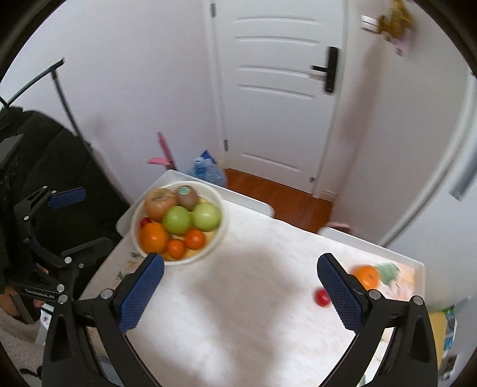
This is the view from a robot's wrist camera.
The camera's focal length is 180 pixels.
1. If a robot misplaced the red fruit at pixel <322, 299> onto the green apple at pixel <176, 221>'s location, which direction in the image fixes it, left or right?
right
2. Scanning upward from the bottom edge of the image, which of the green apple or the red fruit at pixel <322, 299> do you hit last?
the green apple
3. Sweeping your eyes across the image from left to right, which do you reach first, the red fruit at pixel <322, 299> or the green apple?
the green apple
